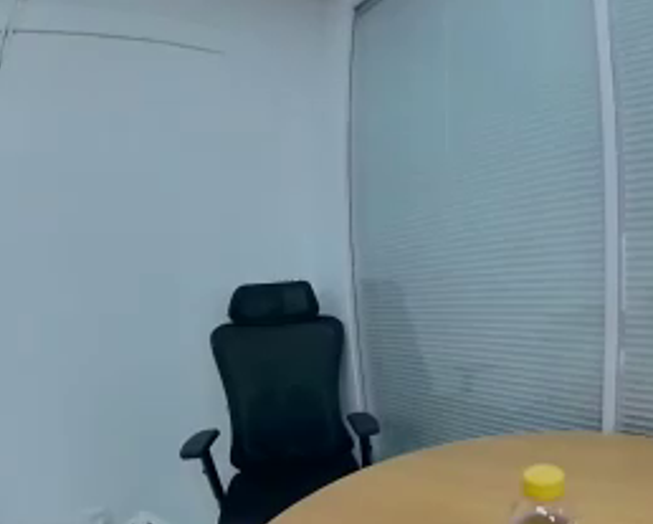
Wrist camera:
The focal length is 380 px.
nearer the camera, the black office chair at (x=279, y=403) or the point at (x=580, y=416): The point at (x=580, y=416)
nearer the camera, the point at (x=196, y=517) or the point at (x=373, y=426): The point at (x=373, y=426)
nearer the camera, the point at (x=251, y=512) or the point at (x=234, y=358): The point at (x=251, y=512)
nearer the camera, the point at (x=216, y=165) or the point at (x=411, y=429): The point at (x=411, y=429)
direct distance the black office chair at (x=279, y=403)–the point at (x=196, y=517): 0.6 m
